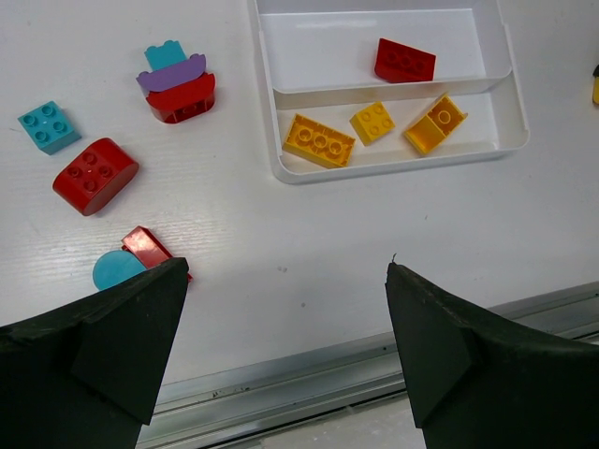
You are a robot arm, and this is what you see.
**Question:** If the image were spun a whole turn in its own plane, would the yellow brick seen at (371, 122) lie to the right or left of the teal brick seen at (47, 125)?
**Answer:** right

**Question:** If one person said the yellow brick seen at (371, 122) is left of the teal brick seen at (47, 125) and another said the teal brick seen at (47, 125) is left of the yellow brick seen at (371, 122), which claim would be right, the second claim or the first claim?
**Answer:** the second claim

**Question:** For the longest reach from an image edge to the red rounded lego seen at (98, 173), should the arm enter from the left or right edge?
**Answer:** right

